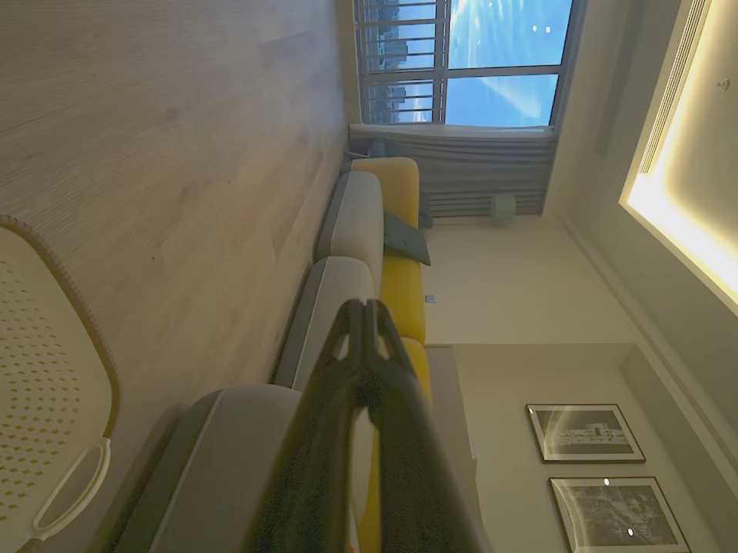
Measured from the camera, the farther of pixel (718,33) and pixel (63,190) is pixel (718,33).
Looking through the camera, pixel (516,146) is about 12.7 feet away.
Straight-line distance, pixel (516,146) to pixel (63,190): 13.3 feet.
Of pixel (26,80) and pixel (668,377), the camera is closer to pixel (26,80).
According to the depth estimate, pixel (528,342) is 9.2 feet from the camera.
